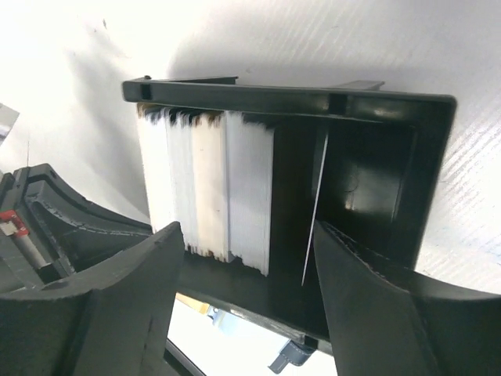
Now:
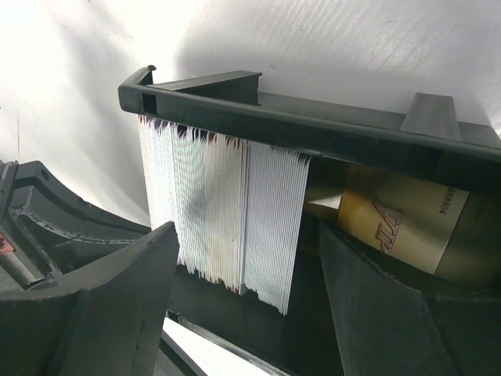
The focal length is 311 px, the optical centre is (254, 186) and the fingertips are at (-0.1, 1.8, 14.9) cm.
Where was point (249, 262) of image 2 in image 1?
[233, 230]
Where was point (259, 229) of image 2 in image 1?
[240, 198]
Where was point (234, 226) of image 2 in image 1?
[218, 198]
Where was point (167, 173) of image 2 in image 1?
[162, 158]
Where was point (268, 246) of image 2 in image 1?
[248, 213]
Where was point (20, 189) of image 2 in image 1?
[33, 183]
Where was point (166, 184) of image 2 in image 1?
[161, 169]
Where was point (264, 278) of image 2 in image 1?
[246, 244]
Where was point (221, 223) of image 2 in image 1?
[207, 197]
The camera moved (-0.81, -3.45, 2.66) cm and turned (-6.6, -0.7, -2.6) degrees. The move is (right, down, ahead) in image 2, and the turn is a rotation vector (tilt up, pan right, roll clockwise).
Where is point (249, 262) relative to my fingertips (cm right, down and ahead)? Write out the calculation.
Same point in image 1: (233, 230)
Lens distortion: small
Without the rotation = (233, 230) rotated by (6.6, 0.7, 2.6) degrees = (236, 193)
Disparity in y = 193 - 262 = -69 px
Pixels from centre = 193 - 186 = 7 px
Depth = (focal length * move down - pixels from centre * move ahead) / disparity = (311 * (-3.45) - 7 * 2.66) / (-69) = (-1072.95 - 18.62) / (-69) = -1091.57 / (-69) = 15.8 cm
Right of the camera = (x - centre x) * depth / focal length = (249 - 254) * 15.8 / 311 = -0.3 cm
Down from the camera = (y - centre y) * depth / focal length = (262 - 186) * 15.8 / 311 = 3.9 cm
From the fingertips = (right, down, depth) - fingertips = (-0.3, 3.9, 15.8) - (-0.1, 1.8, 14.9) = (-0.2, 2.1, 0.9) cm
Between the fingers? no
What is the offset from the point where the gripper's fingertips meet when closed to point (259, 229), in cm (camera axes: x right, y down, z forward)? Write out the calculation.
Same point in image 1: (240, 198)
Lens distortion: small
Without the rotation = (240, 198) rotated by (6.6, 0.7, 2.6) degrees = (244, 162)
Disparity in y = 162 - 229 = -67 px
Pixels from centre = 162 - 186 = -24 px
Depth = (focal length * move down - pixels from centre * move ahead) / disparity = (311 * (-3.45) - (-24) * 2.66) / (-67) = (-1072.95 - (-63.84)) / (-67) = -1009.11 / (-67) = 15.1 cm
Right of the camera = (x - centre x) * depth / focal length = (259 - 254) * 15.1 / 311 = 0.2 cm
Down from the camera = (y - centre y) * depth / focal length = (229 - 186) * 15.1 / 311 = 2.1 cm
From the fingertips = (right, down, depth) - fingertips = (0.2, 2.1, 15.1) - (-0.1, 1.8, 14.9) = (0.3, 0.3, 0.2) cm
Between the fingers? yes
